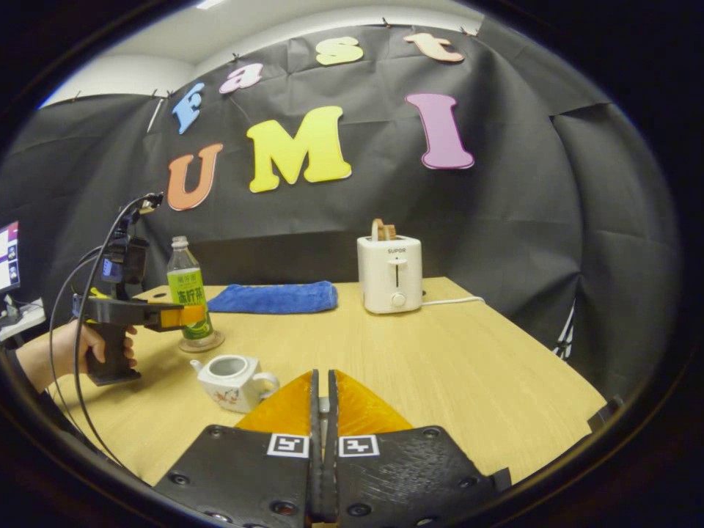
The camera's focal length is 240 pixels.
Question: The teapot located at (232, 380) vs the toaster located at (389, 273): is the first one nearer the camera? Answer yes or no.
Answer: Yes

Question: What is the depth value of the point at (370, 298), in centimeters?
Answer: Maybe 48.9 centimeters.

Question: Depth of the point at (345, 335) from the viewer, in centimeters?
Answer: That's 39.5 centimeters.

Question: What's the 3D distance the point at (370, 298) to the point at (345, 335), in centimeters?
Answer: roughly 12.2 centimeters

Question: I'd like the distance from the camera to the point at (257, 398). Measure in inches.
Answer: It's roughly 7.5 inches from the lens.

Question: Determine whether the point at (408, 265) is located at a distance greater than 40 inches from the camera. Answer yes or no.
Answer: No

